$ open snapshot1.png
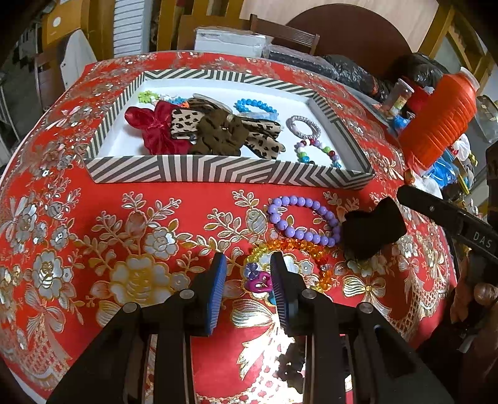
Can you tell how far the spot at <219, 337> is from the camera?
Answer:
117 millimeters.
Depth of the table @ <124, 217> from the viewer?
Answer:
145 millimeters.
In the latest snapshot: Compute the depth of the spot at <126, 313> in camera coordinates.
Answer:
60 millimeters.
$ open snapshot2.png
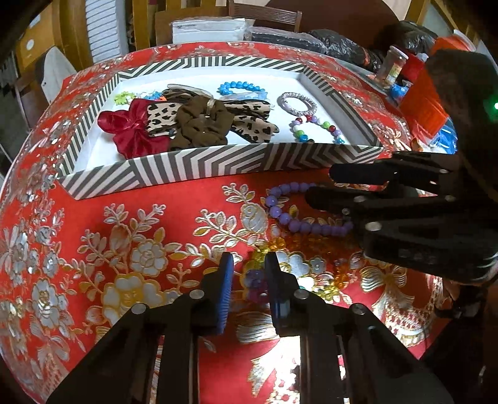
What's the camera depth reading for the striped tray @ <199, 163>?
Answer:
138 millimeters.
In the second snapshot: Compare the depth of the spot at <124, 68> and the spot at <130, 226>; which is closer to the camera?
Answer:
The spot at <130, 226>.
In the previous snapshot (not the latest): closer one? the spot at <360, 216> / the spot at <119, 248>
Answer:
The spot at <119, 248>.
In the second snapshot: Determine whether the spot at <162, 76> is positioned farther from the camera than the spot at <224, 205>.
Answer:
Yes.
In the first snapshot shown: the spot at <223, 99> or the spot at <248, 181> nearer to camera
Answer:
The spot at <248, 181>.
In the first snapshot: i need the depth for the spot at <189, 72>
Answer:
255 millimeters.
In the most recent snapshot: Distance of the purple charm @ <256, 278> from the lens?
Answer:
126 millimeters.
